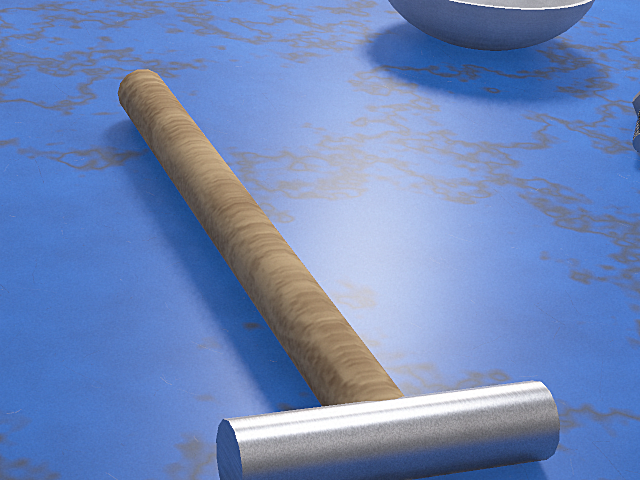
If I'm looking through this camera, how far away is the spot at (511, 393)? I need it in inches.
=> 18.6 inches
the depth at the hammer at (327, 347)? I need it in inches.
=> 19.4 inches
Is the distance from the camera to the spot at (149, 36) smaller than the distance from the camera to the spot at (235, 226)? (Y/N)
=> N
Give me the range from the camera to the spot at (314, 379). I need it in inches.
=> 19.3 inches
